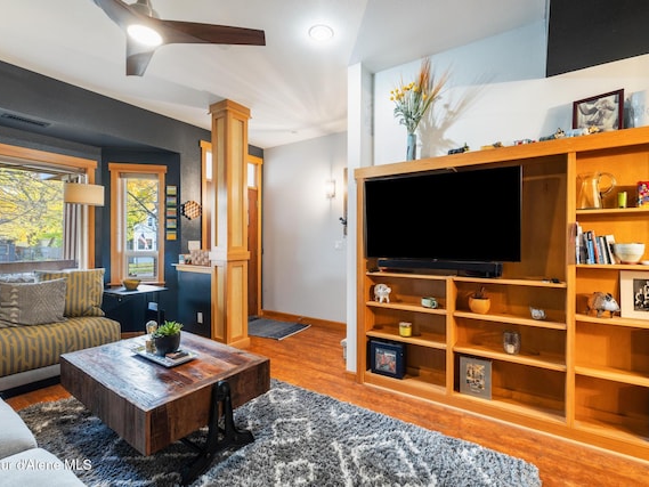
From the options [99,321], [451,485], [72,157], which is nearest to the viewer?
[451,485]

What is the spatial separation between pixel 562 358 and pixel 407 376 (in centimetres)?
116

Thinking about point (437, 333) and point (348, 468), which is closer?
point (348, 468)

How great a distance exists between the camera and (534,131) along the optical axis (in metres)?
2.30

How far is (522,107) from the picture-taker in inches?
92.2

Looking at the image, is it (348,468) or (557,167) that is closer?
(348,468)

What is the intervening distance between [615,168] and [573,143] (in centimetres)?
37

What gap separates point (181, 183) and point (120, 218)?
2.92 ft

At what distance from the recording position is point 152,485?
5.51 feet

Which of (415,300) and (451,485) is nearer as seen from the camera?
(451,485)

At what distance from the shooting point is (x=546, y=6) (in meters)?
1.98

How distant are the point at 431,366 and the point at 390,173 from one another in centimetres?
169

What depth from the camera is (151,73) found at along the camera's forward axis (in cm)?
307

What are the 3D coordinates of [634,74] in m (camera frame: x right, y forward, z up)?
(1.99, 1.98, 1.08)

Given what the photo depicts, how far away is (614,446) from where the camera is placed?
1861mm

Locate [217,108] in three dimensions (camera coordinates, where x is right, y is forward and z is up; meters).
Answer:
(-1.21, 3.74, 1.53)

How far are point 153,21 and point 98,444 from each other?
7.94 ft

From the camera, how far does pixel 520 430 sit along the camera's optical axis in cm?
212

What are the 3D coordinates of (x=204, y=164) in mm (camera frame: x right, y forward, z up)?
(-1683, 4651, 1113)

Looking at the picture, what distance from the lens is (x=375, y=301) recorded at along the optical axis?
2.86m

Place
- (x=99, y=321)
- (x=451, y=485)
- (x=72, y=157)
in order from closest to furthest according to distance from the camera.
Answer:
(x=451, y=485) < (x=99, y=321) < (x=72, y=157)

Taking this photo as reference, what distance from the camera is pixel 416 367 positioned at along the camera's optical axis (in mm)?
2815

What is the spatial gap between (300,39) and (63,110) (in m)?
2.54
